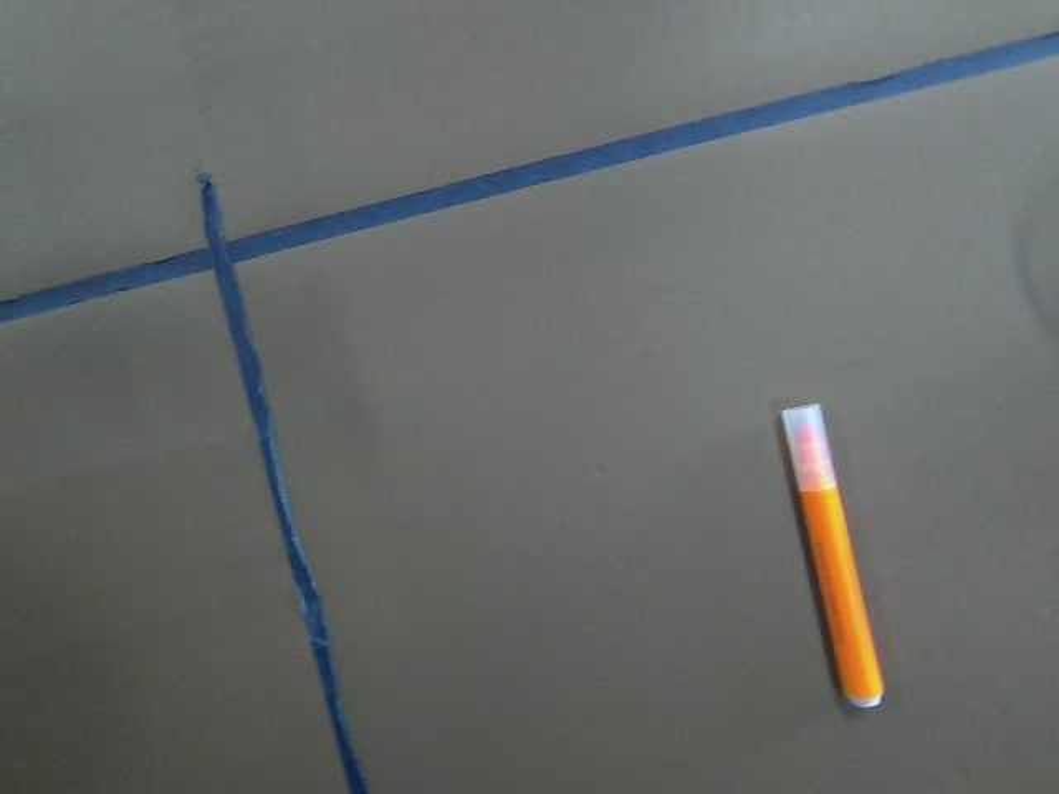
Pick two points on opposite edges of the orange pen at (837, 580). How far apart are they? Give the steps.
True size ≈ 13.2 cm
Edges: (799, 408), (866, 706)
Apparent size = √((866 − 799)² + (706 − 408)²) = 305 px
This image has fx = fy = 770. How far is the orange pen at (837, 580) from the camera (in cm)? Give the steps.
Depth = focal length × true size / apparent size = 770 × 13.2 / 305 = 33.3 cm
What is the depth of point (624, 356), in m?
0.341
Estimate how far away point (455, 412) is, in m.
0.345
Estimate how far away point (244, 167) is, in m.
0.346
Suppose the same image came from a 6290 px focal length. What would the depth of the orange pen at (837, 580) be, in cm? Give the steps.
Depth = focal length × true size / apparent size = 6290 × 13.2 / 305 = 272.2 cm
